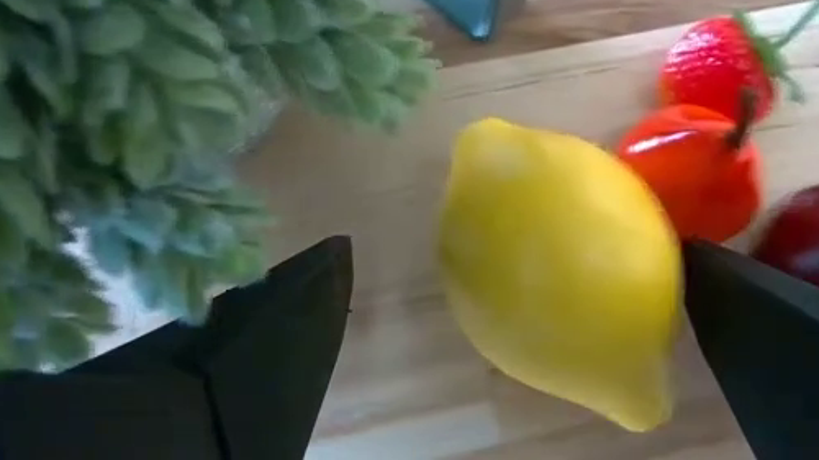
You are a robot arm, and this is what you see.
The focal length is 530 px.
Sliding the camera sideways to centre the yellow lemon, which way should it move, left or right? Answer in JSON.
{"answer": "right"}

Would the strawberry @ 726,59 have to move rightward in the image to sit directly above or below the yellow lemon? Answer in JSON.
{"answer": "no"}

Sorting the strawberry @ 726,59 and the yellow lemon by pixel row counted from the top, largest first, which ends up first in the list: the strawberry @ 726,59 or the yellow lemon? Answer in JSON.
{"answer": "the yellow lemon"}

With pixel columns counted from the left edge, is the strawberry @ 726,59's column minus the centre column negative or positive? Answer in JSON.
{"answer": "positive"}

